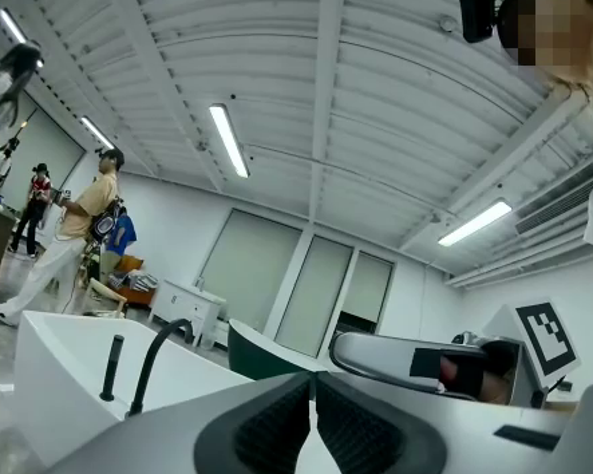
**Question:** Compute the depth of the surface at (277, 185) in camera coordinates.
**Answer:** 3552 millimeters

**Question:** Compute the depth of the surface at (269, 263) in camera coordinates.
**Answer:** 3719 millimeters

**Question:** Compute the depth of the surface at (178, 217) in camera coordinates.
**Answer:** 4128 millimeters

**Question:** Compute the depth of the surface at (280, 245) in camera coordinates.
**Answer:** 3840 millimeters

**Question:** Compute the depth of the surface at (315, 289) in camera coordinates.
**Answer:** 3477 millimeters

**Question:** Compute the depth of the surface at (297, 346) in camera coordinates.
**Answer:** 3112 millimeters

